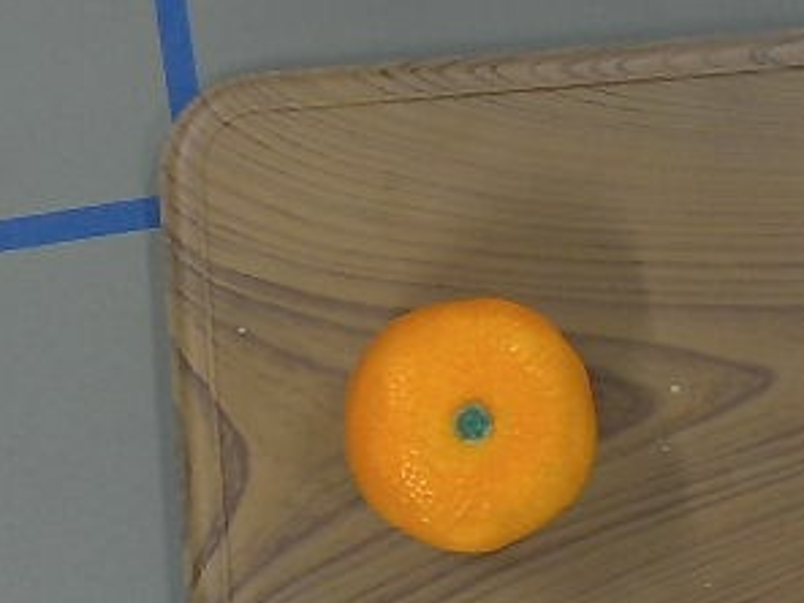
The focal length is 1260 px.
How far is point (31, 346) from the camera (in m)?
0.398
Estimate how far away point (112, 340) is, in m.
0.398
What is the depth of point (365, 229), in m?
0.392
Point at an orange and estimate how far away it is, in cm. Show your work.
Pixel: (468, 403)
Endpoints: (346, 425), (596, 425)
Apparent size = 596 - 346 = 250 px
Actual size ~ 6.7 cm
Distance from the camera = focal length * actual size / apparent size = 1260 * 6.7 / 250 = 33.8 cm
